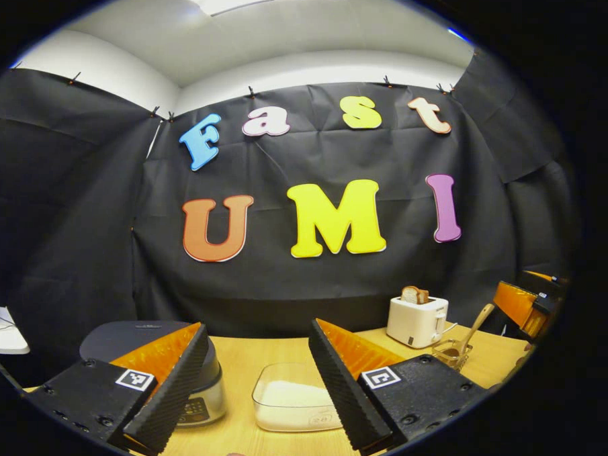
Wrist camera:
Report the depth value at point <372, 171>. 73.3 cm
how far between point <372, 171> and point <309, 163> 23.8 cm
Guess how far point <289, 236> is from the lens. 73.5 cm
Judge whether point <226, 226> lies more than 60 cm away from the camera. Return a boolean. True
